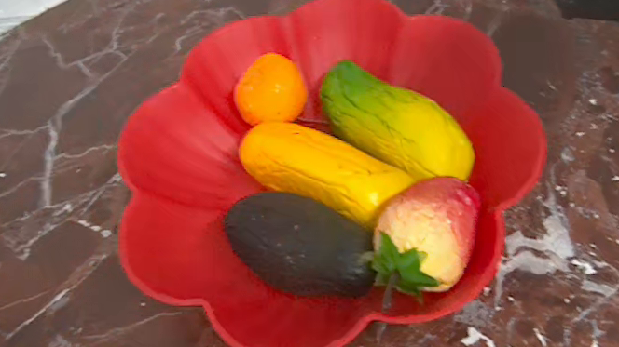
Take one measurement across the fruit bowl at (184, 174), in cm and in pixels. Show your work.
True size ~ 24.7 cm
Opposite edges: (119, 242), (527, 106)
Size in the image = sqrt((527 - 119)**2 + (242 - 106)**2) = 430 px
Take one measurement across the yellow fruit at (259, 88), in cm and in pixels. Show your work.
True size ~ 4.8 cm
Opposite edges: (234, 91), (305, 85)
Size in the image = sqrt((305 - 234)**2 + (91 - 85)**2) = 71 px
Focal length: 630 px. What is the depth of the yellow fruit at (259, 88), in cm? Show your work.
Depth = focal length * true size / size in the image = 630 * 4.8 / 71 = 42.6 cm
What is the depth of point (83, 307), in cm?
38.9
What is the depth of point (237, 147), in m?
0.439
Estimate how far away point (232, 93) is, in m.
0.448
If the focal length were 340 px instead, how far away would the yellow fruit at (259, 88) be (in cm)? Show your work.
Depth = focal length * true size / size in the image = 340 * 4.8 / 71 = 23.0 cm
